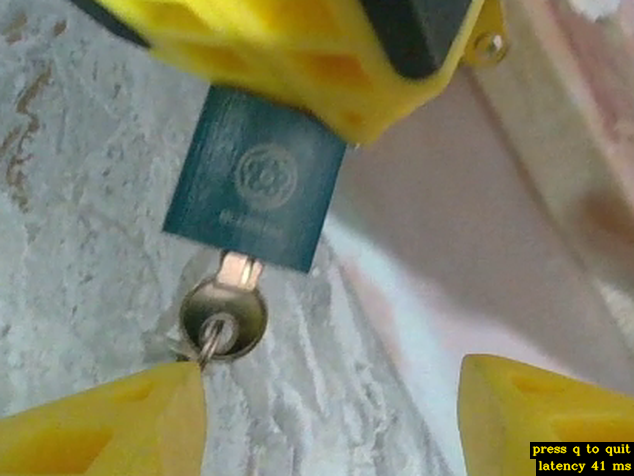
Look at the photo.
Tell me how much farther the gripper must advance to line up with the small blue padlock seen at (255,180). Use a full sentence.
The remaining forward travel before the fingers are even with the small blue padlock seen at (255,180) is 1.0 cm.

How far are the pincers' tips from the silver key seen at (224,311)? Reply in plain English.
Straight-line range from the fingertips to the silver key seen at (224,311): 2.1 cm.

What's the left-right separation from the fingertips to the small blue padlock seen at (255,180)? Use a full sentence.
The left/right gap between the gripper fingers and the small blue padlock seen at (255,180) measures 1.1 cm to the left.

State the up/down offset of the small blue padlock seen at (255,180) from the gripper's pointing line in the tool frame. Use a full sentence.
In the tool frame, the up-or-down offset from the tool line to the small blue padlock seen at (255,180) is 3.1 cm up.

